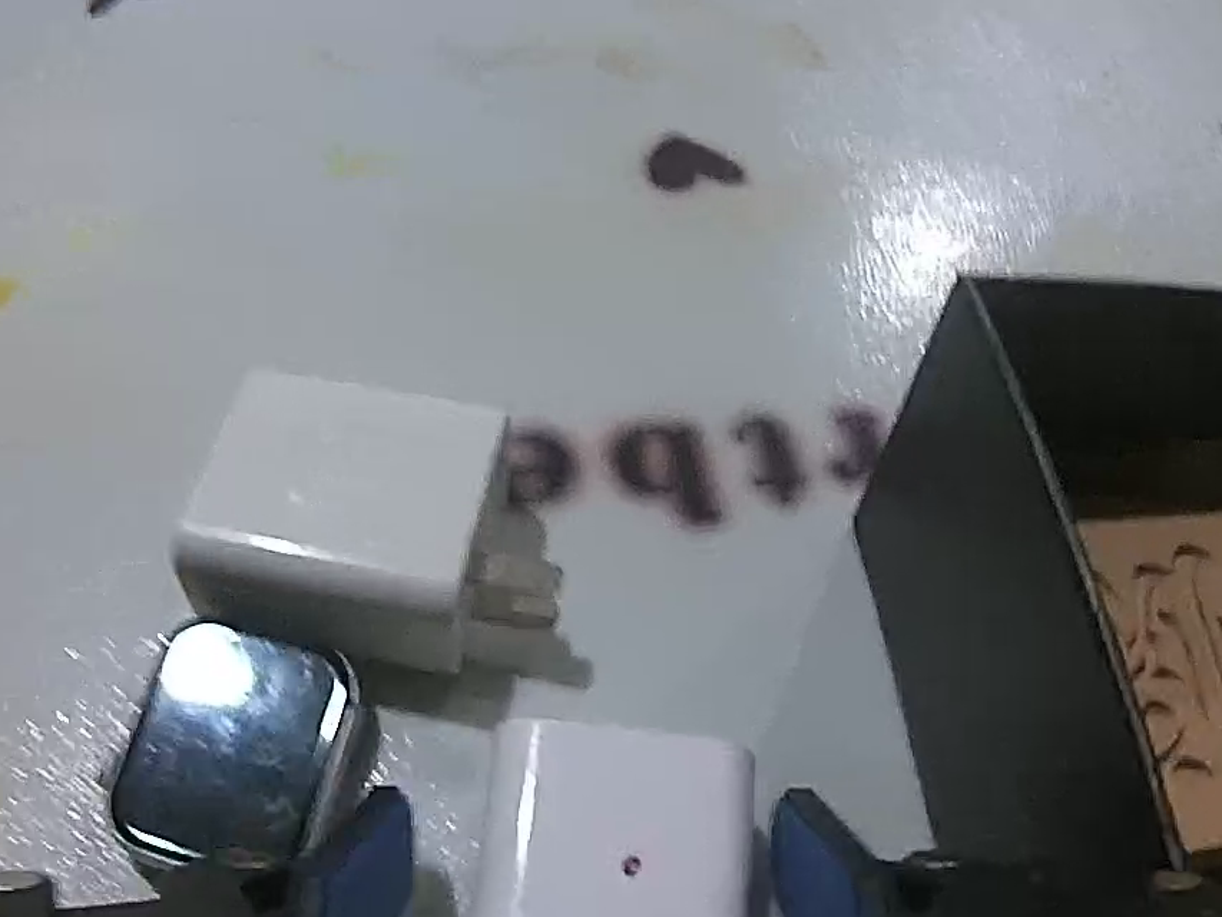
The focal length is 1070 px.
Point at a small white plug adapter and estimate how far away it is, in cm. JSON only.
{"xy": [345, 510], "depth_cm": 17.4}
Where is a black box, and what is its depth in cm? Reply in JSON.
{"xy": [1069, 788], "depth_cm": 13.3}
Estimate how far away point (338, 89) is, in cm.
28.4
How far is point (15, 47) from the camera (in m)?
0.297
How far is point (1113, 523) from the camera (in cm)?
19.1
